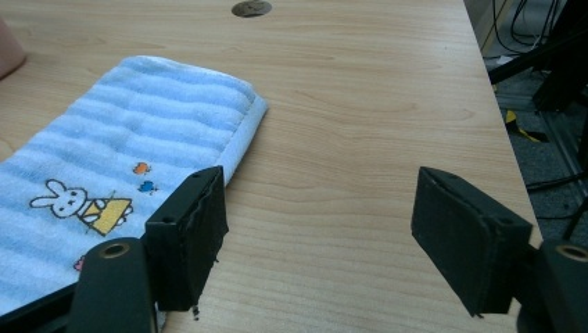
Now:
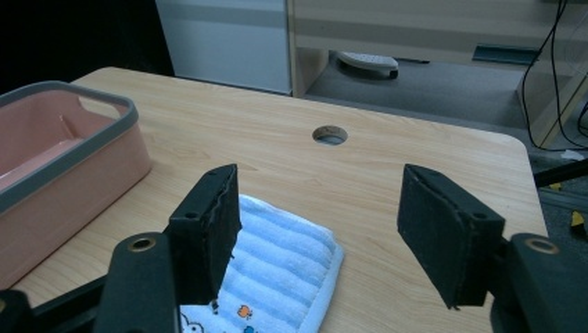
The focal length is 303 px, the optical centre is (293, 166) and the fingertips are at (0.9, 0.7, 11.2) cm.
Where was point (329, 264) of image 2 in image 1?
[246, 110]
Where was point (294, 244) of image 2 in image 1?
[203, 95]
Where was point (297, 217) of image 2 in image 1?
[206, 70]
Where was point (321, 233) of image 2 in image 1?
[235, 81]
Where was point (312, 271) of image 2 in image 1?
[225, 117]
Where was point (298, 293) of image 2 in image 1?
[208, 140]
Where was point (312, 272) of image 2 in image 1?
[225, 118]
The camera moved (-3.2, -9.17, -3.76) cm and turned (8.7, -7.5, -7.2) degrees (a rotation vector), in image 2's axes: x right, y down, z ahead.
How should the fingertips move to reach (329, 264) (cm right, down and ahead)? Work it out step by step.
Match in image 1: (246, 110)
Lens distortion: small
Corrected for the turn = (246, 110) rotated by (-8.7, 7.5, 7.2) degrees = (291, 154)
Disparity in y = 154 - 264 = -110 px
Pixels from centre = 154 - 166 = -12 px
Depth = (focal length × move down - pixels from centre × move ahead) / disparity = (303 × (-9.17) - (-12) × (-3.76)) / (-110) = (-2778.51 - 45.12) / (-110) = -2823.63 / (-110) = 25.7 cm
Right of the camera = (x - centre x) × depth / focal length = (329 - 293) × 25.7 / 303 = 3.1 cm
Down from the camera = (y - centre y) × depth / focal length = (264 - 166) × 25.7 / 303 = 8.3 cm
Offset = (right, down, depth) - fingertips = (3.1, 8.3, 25.7) - (0.9, 0.7, 11.2) = (2.2, 7.6, 14.5) cm
Would the fingertips close on that exact spot? no
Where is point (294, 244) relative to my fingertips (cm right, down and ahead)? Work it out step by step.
Match in image 1: (203, 95)
Lens distortion: small
Corrected for the turn = (203, 95) rotated by (-8.7, 7.5, 7.2) degrees = (253, 136)
Disparity in y = 136 - 244 = -108 px
Pixels from centre = 136 - 166 = -30 px
Depth = (focal length × move down - pixels from centre × move ahead) / disparity = (303 × (-9.17) - (-30) × (-3.76)) / (-108) = (-2778.51 - 112.8) / (-108) = -2891.31 / (-108) = 26.8 cm
Right of the camera = (x - centre x) × depth / focal length = (294 - 293) × 26.8 / 303 = 0.1 cm
Down from the camera = (y - centre y) × depth / focal length = (244 - 166) × 26.8 / 303 = 6.9 cm
Offset = (right, down, depth) - fingertips = (0.1, 6.9, 26.8) - (0.9, 0.7, 11.2) = (-0.8, 6.2, 15.6) cm
Would the fingertips close on that exact spot? no
